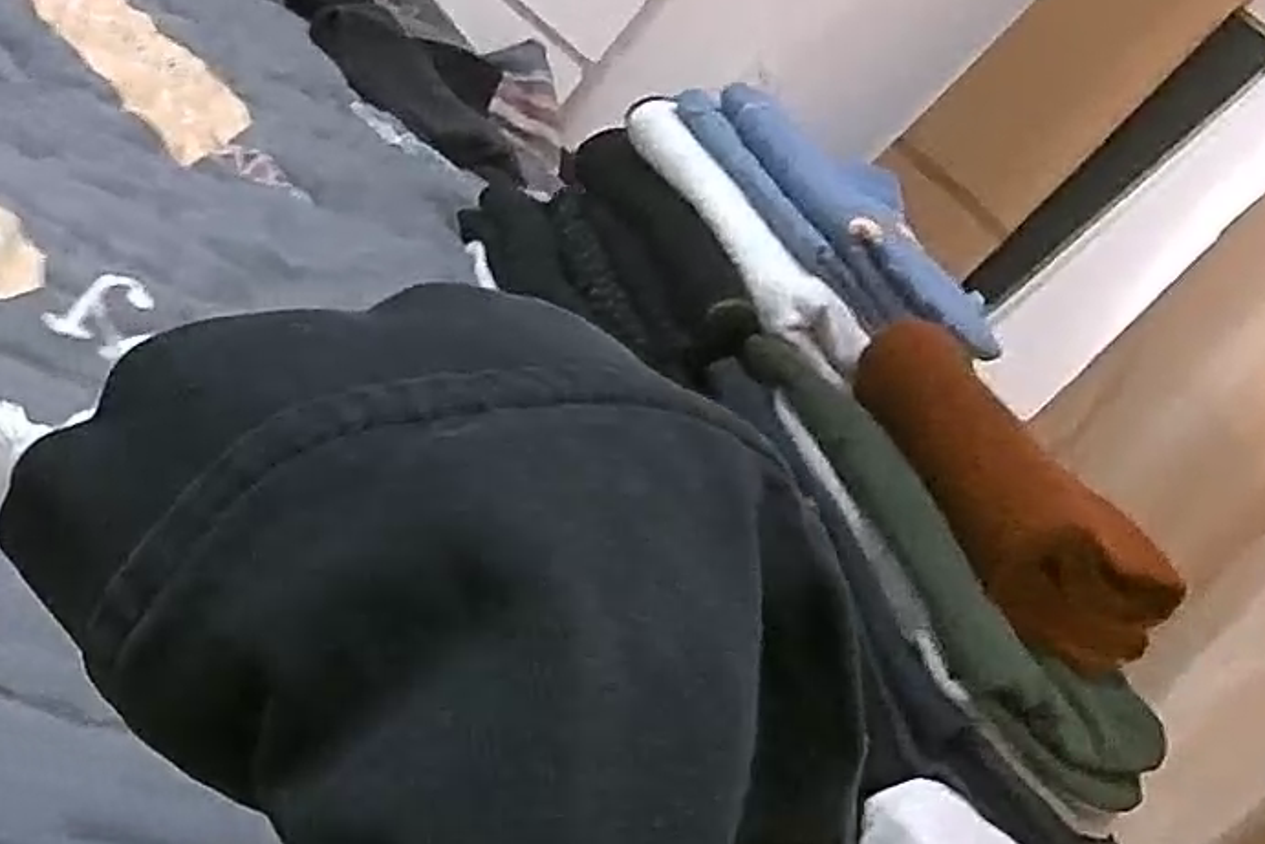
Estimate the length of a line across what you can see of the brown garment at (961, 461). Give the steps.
Actual span: about 25.2 cm
Edge pixels: (861, 359), (1143, 646)
Apparent span = sqrt((1143 - 861)^2 + (646 - 359)^2) = 402 px
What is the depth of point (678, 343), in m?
0.930
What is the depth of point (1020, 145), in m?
2.057
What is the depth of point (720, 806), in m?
0.093
